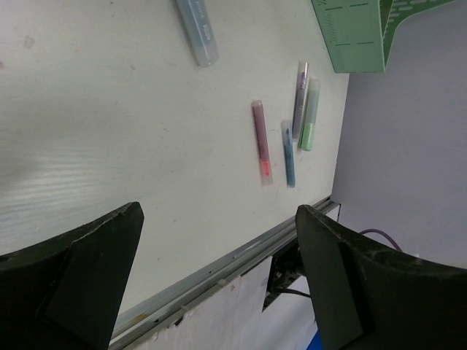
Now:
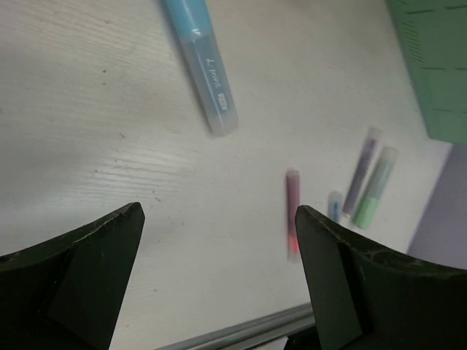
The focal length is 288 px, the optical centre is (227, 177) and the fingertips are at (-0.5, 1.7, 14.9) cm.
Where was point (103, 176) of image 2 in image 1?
[123, 107]
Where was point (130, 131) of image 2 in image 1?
[137, 63]
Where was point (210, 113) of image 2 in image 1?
[196, 44]
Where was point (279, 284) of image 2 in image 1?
[259, 207]
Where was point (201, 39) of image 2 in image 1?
out of view
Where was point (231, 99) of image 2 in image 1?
[211, 30]
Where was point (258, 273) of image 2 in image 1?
[244, 198]
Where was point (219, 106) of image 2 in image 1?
[204, 37]
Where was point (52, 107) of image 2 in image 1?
[74, 38]
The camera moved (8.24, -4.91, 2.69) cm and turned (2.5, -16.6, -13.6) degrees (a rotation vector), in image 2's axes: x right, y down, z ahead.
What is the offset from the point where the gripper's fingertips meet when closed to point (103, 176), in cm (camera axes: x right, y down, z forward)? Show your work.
Same point in image 1: (123, 107)
Lens distortion: small
Corrected for the turn = (123, 107) rotated by (-2.5, 16.6, 13.6) degrees = (227, 112)
Shift in x = 227 - 103 = 124 px
Pixels from centre = 227 - 227 = 0 px
Depth = (focal length * move right - pixels from centre * move ahead) / shift = (288 * 8.24 - 0 * 2.69) / 124 = (2373.12 - 0) / 124 = 2373.12 / 124 = 19.1 cm
Right of the camera = (x - centre x) * depth / focal length = (103 - 227) * 19.1 / 288 = -8.2 cm
Down from the camera = (y - centre y) * depth / focal length = (176 - 177) * 19.1 / 288 = -0.1 cm
Offset = (right, down, depth) - fingertips = (-8.2, -0.1, 19.1) - (-0.5, 1.7, 14.9) = (-7.7, -1.8, 4.2) cm
Between the fingers? no
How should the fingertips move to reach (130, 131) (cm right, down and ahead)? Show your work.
Same point in image 1: (137, 63)
Lens distortion: small
Corrected for the turn = (137, 63) rotated by (-2.5, 16.6, 13.6) degrees = (249, 73)
Shift in x = 249 - 130 = 119 px
Pixels from centre = 249 - 227 = 22 px
Depth = (focal length * move right - pixels from centre * move ahead) / shift = (288 * 8.24 - 22 * 2.69) / 119 = (2373.12 - 59.18) / 119 = 2313.94 / 119 = 19.4 cm
Right of the camera = (x - centre x) * depth / focal length = (130 - 227) * 19.4 / 288 = -6.5 cm
Down from the camera = (y - centre y) * depth / focal length = (131 - 177) * 19.4 / 288 = -3.1 cm
Offset = (right, down, depth) - fingertips = (-6.5, -3.1, 19.4) - (-0.5, 1.7, 14.9) = (-6.0, -4.8, 4.5) cm
Between the fingers? no
